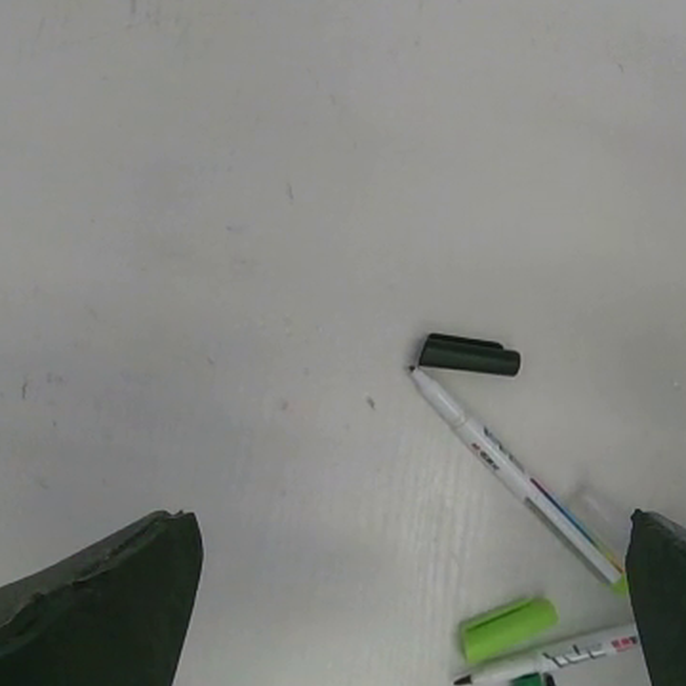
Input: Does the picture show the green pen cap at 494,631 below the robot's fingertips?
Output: yes
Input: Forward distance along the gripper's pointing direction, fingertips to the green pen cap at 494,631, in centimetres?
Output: 5.2 centimetres
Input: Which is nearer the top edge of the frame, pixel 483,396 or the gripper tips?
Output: pixel 483,396
